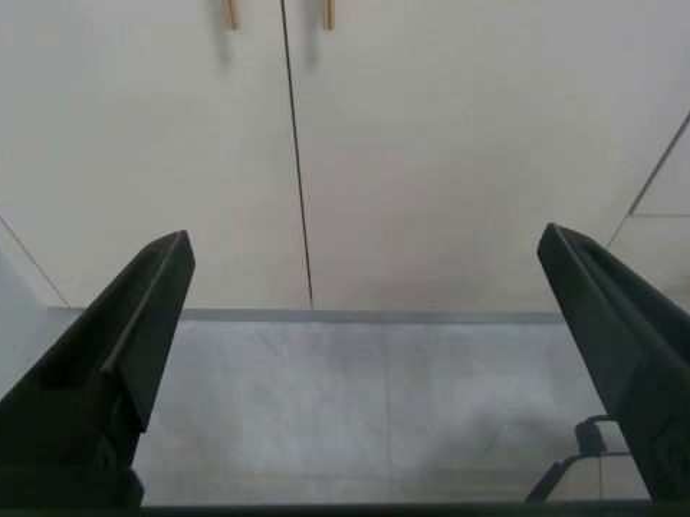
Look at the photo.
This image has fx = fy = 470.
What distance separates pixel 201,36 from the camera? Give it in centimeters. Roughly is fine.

About 41 centimeters

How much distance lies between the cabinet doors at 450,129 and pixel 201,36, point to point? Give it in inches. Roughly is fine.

About 10 inches

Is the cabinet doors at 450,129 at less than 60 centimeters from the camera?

Yes

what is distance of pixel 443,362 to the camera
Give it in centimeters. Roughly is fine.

About 78 centimeters

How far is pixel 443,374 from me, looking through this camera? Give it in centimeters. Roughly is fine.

About 77 centimeters

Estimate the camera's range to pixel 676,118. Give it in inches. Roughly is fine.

About 19 inches

